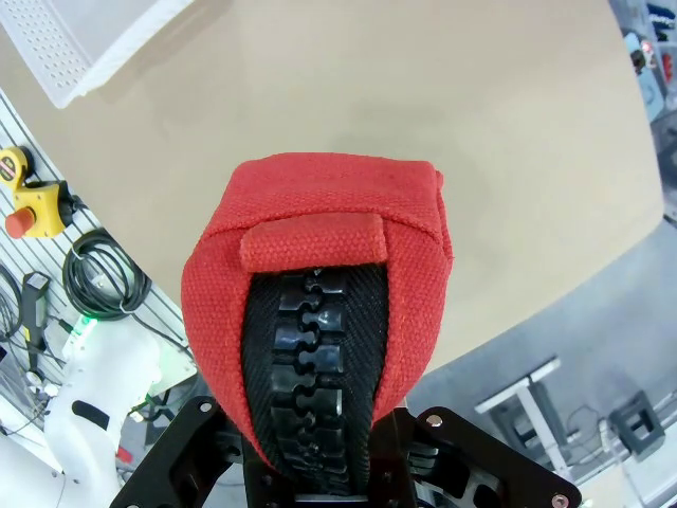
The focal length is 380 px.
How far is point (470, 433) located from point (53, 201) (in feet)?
1.893

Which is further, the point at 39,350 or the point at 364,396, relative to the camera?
the point at 39,350

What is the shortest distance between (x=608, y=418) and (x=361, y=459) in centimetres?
307.8

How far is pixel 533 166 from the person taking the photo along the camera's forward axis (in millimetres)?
357

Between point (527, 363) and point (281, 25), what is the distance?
1.932 meters

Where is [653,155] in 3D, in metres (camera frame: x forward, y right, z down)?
(0.349, 0.390, -0.130)

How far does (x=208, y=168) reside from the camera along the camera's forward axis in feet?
1.131

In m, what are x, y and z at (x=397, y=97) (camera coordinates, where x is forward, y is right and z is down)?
(0.322, 0.052, -0.145)

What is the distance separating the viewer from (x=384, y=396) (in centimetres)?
7.1

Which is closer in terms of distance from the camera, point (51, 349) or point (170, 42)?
point (170, 42)

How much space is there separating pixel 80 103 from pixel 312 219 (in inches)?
14.42

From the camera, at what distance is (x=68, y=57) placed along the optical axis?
25.5 cm

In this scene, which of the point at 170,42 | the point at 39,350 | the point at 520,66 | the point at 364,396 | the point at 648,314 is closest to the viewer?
the point at 364,396

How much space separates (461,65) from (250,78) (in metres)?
0.191

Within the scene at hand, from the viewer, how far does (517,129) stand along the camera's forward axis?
338 millimetres

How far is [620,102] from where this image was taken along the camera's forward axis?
1.049 ft

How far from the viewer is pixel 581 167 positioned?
1.174 feet

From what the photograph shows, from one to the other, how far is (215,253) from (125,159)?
12.97 inches

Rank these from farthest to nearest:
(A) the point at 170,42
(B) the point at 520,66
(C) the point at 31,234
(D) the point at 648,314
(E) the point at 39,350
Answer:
(D) the point at 648,314, (E) the point at 39,350, (C) the point at 31,234, (B) the point at 520,66, (A) the point at 170,42

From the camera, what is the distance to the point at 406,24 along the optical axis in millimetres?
289

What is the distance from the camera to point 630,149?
0.347 meters

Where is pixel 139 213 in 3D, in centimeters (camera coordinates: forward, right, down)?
(36.1, -20.7, -4.8)

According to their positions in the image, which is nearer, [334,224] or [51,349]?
[334,224]
